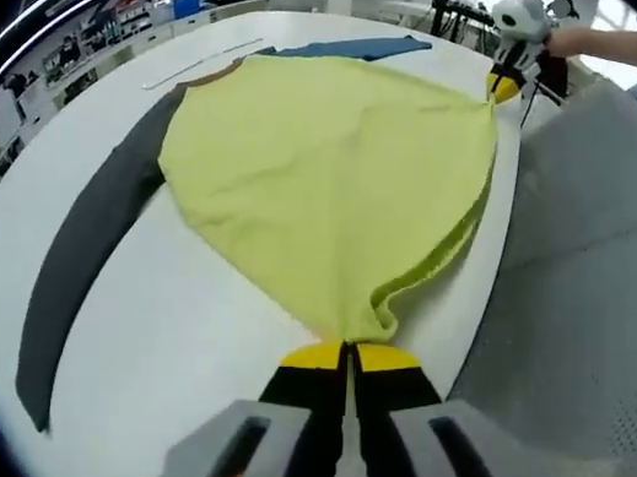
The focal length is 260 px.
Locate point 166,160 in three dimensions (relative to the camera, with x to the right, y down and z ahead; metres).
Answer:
(-0.147, -0.072, 0.207)

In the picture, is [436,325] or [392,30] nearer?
[436,325]

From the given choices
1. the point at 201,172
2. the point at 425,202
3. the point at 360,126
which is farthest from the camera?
the point at 360,126

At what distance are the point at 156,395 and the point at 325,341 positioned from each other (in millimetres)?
110

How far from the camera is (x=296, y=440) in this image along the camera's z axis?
4.8 centimetres

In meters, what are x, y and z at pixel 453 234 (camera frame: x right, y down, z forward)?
(0.092, -0.002, 0.160)

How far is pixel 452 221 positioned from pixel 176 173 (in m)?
0.227

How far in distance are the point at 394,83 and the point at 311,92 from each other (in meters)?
0.116

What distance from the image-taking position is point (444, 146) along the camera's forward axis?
0.705 feet

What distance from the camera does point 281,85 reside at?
0.920ft

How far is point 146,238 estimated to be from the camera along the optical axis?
0.167 metres

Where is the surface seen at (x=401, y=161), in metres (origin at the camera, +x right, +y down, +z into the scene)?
(0.068, -0.064, 0.200)

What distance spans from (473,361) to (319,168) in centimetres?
17.2

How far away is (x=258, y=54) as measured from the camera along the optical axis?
0.335 meters

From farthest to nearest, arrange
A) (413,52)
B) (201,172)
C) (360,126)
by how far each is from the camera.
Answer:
1. (413,52)
2. (360,126)
3. (201,172)

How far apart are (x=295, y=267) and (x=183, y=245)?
0.269ft

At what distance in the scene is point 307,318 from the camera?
0.447ft

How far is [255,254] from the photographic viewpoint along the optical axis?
158 millimetres

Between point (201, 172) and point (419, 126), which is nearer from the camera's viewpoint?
point (201, 172)

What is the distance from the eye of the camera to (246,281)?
149mm

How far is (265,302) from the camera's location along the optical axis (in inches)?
5.59

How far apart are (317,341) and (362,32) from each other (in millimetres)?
676

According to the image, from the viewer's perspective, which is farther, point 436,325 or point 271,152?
point 271,152
